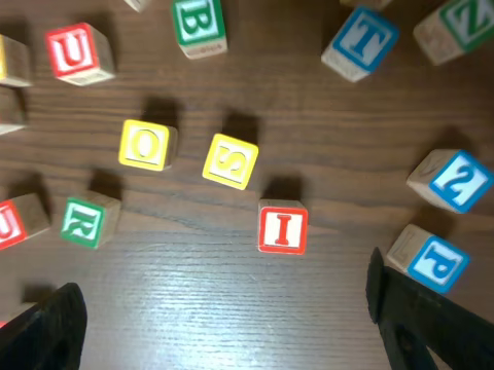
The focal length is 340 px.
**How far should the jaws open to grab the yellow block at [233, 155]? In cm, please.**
3.0

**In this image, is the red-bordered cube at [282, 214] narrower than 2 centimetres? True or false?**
false

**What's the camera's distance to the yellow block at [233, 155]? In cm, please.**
21.4

